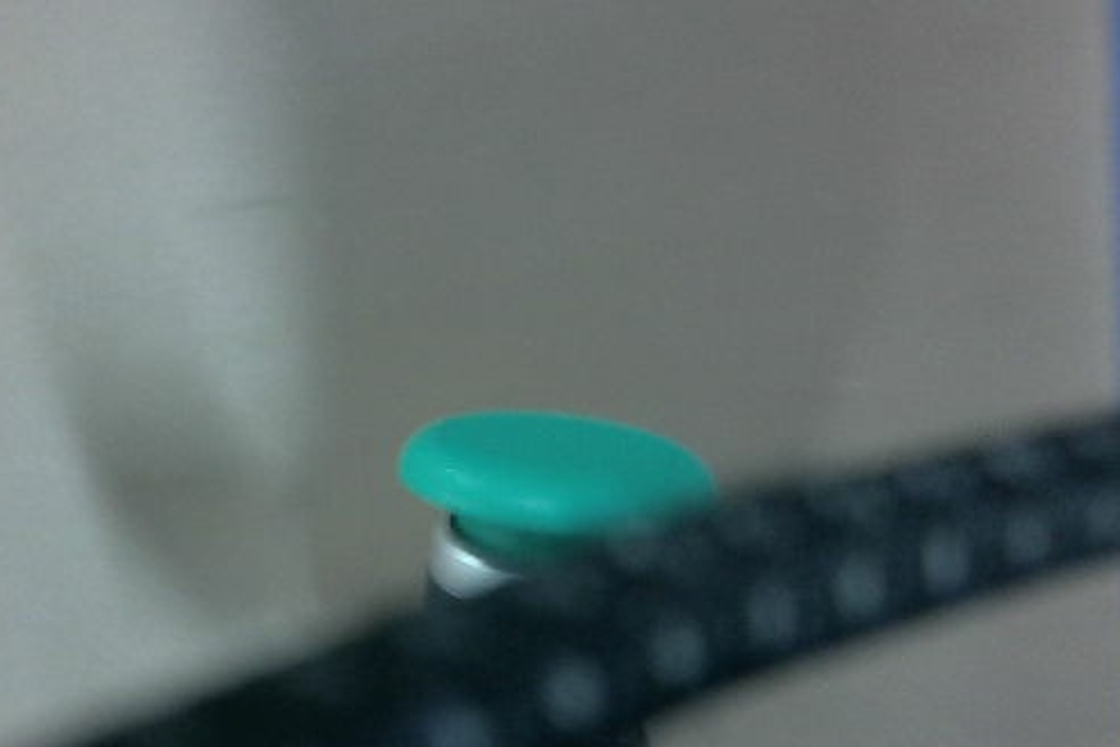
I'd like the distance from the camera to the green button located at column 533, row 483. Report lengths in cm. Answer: about 14.0 centimetres
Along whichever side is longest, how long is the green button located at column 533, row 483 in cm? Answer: about 4.3 centimetres
